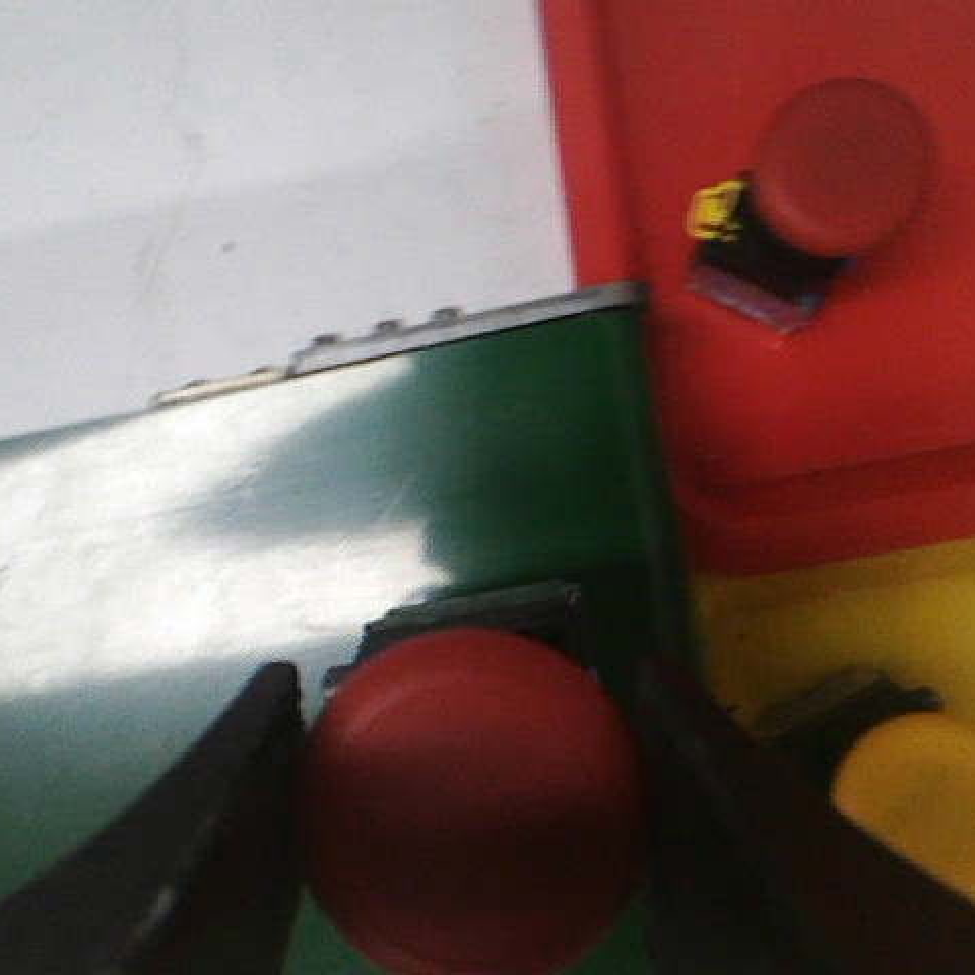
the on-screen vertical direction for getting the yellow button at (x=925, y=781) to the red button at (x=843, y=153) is up
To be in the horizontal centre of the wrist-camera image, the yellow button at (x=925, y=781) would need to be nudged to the left.
